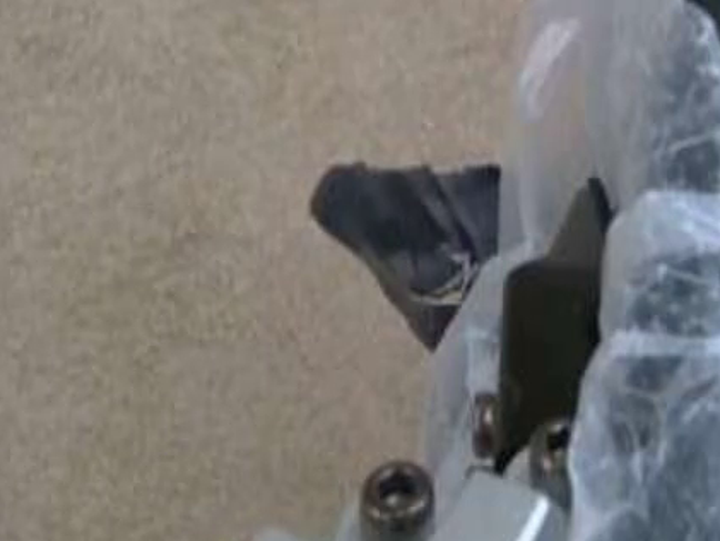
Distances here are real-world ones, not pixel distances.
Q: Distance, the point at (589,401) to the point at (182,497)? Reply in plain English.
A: Straight-line distance, the point at (589,401) to the point at (182,497): 32.1 cm.
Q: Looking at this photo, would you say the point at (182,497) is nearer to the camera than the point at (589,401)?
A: no
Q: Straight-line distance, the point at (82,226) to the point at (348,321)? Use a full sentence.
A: The straight-line distance between the point at (82,226) and the point at (348,321) is 13.0 cm.
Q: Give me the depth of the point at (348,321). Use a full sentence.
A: Relative to the camera, the point at (348,321) sits at a depth of 42.3 cm.
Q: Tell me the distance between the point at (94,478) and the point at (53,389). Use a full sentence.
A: The distance separating the point at (94,478) and the point at (53,389) is roughly 3.7 cm.
